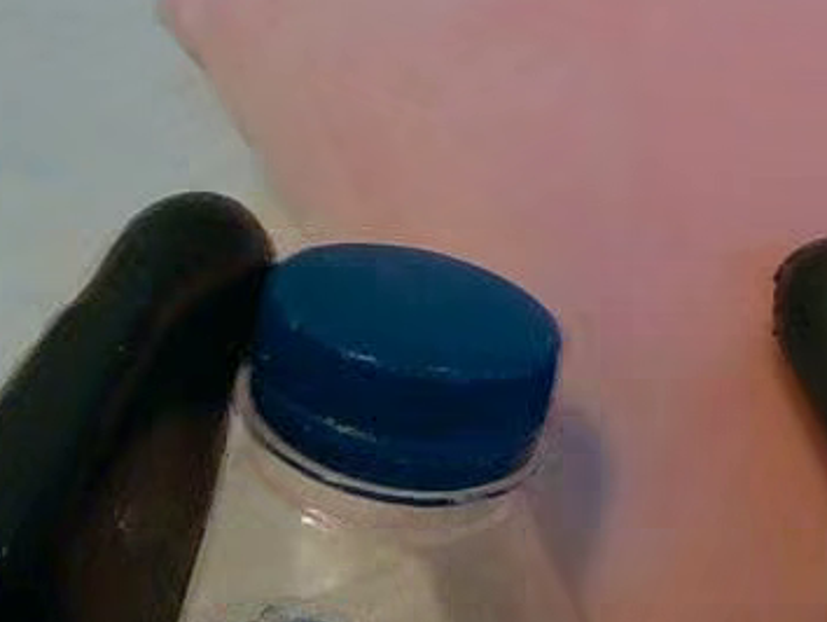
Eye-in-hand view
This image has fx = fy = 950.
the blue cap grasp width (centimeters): 2.9
